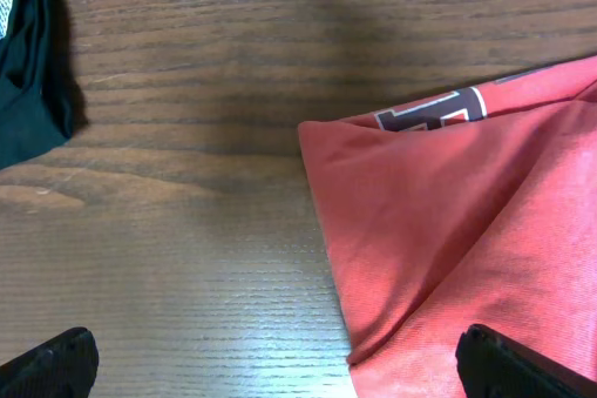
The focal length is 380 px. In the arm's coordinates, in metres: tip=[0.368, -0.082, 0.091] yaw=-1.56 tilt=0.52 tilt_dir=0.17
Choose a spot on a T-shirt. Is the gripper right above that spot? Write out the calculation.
T-shirt: at (484, 211)
Spot straight below the gripper: (293, 289)
Offset right in the image ≈ 0.093 m
Offset up in the image ≈ 0.041 m
Image right, in the arm's axes = (cos(yaw), sin(yaw)) = (cos(-1.56), sin(-1.56)) = (0.011, -1.000)
Image up, in the arm's axes = (-sin(yaw), cos(yaw)) = (1.000, 0.011)
Move = offset right × image right + offset up × image up = 0.093 × (0.011, -1.000) + 0.041 × (1.000, 0.011) = (0.042, -0.093) m
New position = tip + move = (0.368, -0.082) + (0.042, -0.093) = (0.410, -0.175) m
Distance to move = √(0.042² + (-0.093)²) = 0.102 m
Lined up (within 0.02 m)? 0.102 ≥ 0.02, so no
